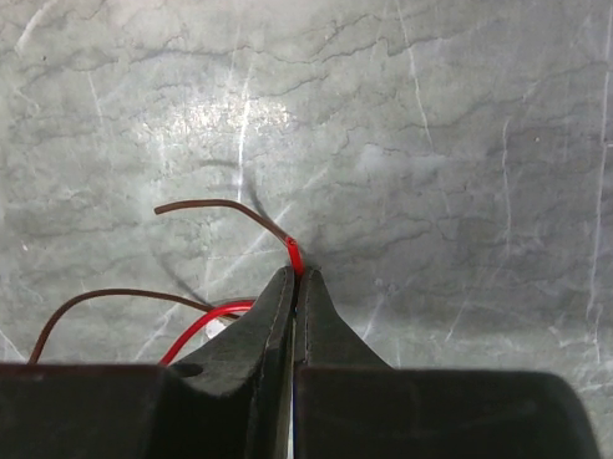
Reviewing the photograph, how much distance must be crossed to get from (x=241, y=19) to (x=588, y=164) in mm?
93

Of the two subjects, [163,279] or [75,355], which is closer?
[163,279]

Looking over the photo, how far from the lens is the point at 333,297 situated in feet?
0.501

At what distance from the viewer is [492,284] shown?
0.141 meters

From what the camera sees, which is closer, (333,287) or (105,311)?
(333,287)

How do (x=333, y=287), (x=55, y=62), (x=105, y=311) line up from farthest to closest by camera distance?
(x=105, y=311) → (x=333, y=287) → (x=55, y=62)

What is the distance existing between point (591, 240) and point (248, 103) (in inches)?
3.86

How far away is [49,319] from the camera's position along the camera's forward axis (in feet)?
0.586

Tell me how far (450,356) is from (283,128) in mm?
90

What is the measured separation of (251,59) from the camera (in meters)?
0.120

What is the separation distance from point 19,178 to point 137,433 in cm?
14.4

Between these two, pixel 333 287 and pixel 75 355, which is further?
pixel 75 355

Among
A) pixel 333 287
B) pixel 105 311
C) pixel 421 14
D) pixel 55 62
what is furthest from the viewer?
pixel 105 311

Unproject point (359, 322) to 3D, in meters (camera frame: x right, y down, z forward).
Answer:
(0.017, 0.030, 0.156)

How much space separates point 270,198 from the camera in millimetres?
139

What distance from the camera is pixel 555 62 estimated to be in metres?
0.109

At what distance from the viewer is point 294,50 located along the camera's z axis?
11.8cm

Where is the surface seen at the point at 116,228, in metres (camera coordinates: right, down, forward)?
(-0.059, 0.000, 0.153)

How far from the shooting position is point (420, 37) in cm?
11.1

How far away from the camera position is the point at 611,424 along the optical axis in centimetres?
16.0

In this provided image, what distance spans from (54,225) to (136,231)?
0.028 metres

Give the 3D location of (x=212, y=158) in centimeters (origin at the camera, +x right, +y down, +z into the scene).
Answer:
(-2.6, -2.0, 13.6)

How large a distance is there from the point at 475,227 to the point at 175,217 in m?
0.087
